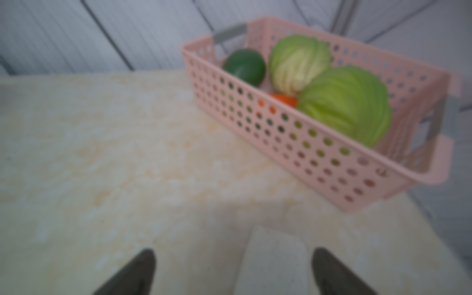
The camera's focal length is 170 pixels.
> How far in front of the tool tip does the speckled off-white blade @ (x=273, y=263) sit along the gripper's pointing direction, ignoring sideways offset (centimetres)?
3 cm.
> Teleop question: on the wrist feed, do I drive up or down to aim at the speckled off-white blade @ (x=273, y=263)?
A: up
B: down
B: down
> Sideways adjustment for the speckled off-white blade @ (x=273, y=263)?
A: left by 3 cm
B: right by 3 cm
B: right by 3 cm
